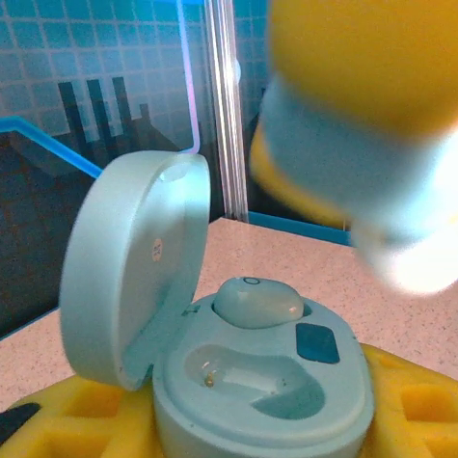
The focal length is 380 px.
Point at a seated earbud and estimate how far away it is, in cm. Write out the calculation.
Position in the image: (249, 303)
Edge pixels: (213, 303), (303, 303)
Apparent size = 303 - 213 = 90 px
Physical size ≈ 2.0 cm
Distance from the camera = focal length × physical size / apparent size = 380 × 2.0 / 90 = 8.4 cm
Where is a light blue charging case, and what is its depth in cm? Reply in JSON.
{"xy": [242, 394], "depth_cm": 6.1}
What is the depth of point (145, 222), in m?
0.070
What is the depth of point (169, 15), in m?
0.623
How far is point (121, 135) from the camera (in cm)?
59.9
